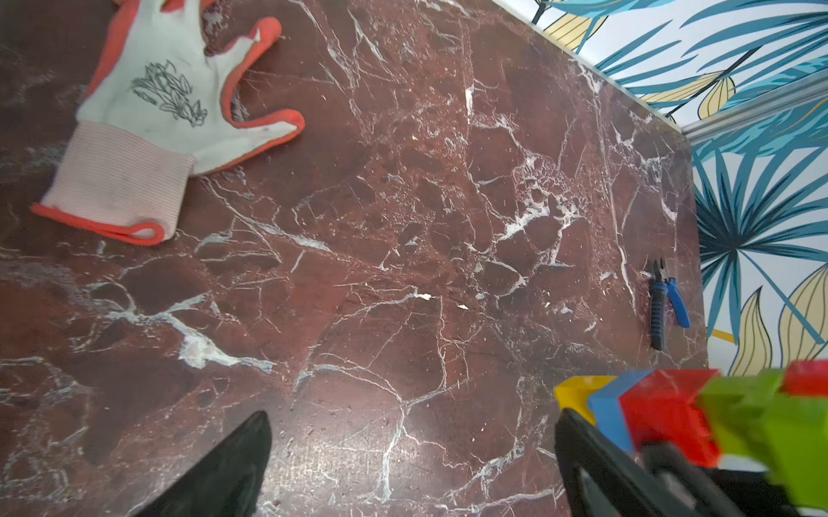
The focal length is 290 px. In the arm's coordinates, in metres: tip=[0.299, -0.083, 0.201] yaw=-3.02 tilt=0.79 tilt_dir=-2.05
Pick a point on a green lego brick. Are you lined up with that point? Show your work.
Green lego brick: at (734, 399)
Spot straight below the gripper: (310, 349)
Gap right in the image: about 0.178 m
Gap up in the image: about -0.012 m
Image right, in the arm's axes = (cos(yaw), sin(yaw)) = (cos(-3.02), sin(-3.02)) = (-0.993, -0.121)
Image up, in the arm's axes = (-sin(yaw), cos(yaw)) = (0.121, -0.993)
Move = gap right * image right + gap up * image up = 0.178 * (-0.993, -0.121) + (-0.012) * (0.121, -0.993) = (-0.178, -0.010) m
Target = tip + move = (0.299, -0.083) + (-0.178, -0.010) = (0.121, -0.093) m
Distance to move = sqrt((-0.178)^2 + (-0.010)^2) = 0.178 m
Lined up (within 0.02 m)? 0.178 >= 0.02, so no
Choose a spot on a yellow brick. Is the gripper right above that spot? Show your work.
Yellow brick: at (576, 388)
Spot straight below the gripper: (310, 349)
Gap right in the image: about 0.182 m
Gap up in the image: about -0.027 m
Image right, in the arm's axes = (cos(yaw), sin(yaw)) = (cos(-3.02), sin(-3.02)) = (-0.993, -0.121)
Image up, in the arm's axes = (-sin(yaw), cos(yaw)) = (0.121, -0.993)
Move = gap right * image right + gap up * image up = 0.182 * (-0.993, -0.121) + (-0.027) * (0.121, -0.993) = (-0.184, 0.005) m
Target = tip + move = (0.299, -0.083) + (-0.184, 0.005) = (0.115, -0.078) m
Distance to move = sqrt((-0.184)^2 + 0.005^2) = 0.184 m
Lined up (within 0.02 m)? 0.184 >= 0.02, so no
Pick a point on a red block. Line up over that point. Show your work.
Red block: at (662, 415)
Spot straight below the gripper: (310, 349)
Gap right in the image: about 0.169 m
Gap up in the image: about -0.027 m
Image right, in the arm's axes = (cos(yaw), sin(yaw)) = (cos(-3.02), sin(-3.02)) = (-0.993, -0.121)
Image up, in the arm's axes = (-sin(yaw), cos(yaw)) = (0.121, -0.993)
Move = gap right * image right + gap up * image up = 0.169 * (-0.993, -0.121) + (-0.027) * (0.121, -0.993) = (-0.171, 0.006) m
Target = tip + move = (0.299, -0.083) + (-0.171, 0.006) = (0.128, -0.077) m
Distance to move = sqrt((-0.171)^2 + 0.006^2) = 0.171 m
Lined up before moving (within 0.02 m)? 0.171 >= 0.02, so no
